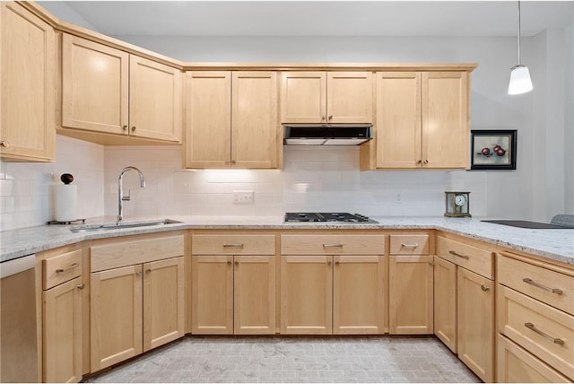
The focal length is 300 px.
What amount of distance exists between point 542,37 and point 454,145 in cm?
150

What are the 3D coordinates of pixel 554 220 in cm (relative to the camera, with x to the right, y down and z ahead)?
(209, 22, 234)

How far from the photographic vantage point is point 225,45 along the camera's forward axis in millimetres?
2955

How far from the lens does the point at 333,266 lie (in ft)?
7.48

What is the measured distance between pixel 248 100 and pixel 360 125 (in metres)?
0.98

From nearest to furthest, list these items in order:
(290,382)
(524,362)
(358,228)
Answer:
(524,362), (290,382), (358,228)

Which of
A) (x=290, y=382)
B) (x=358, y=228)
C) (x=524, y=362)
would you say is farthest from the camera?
(x=358, y=228)

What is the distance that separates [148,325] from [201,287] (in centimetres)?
42

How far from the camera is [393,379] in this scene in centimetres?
186

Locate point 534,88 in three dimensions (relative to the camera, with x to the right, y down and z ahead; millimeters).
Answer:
(2423, -1012, 2920)

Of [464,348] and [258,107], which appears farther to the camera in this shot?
[258,107]

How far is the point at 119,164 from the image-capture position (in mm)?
2896

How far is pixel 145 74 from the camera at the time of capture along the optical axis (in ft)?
7.79

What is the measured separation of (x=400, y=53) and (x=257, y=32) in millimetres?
1418

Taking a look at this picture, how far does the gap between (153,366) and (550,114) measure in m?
4.00

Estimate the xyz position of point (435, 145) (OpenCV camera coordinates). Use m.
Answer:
(1.29, -0.40, 2.60)

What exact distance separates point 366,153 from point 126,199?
2.11 m

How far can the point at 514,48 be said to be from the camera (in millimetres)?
2949

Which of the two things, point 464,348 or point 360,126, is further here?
point 360,126

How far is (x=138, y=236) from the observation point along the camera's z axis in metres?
2.02

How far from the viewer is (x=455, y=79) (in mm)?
2594

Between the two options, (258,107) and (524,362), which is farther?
(258,107)

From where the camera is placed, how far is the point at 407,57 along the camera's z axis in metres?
2.96
